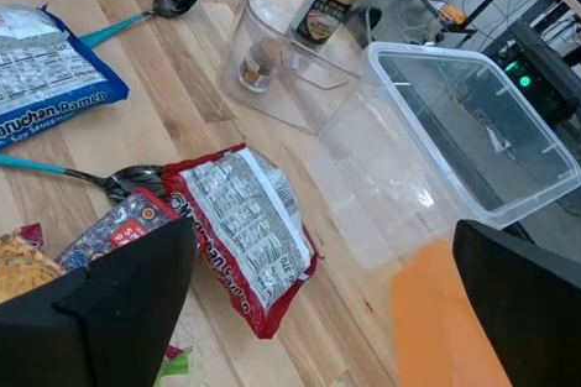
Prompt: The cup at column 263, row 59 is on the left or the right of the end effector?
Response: left

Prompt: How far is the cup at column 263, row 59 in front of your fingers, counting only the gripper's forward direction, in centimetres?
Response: 35.4

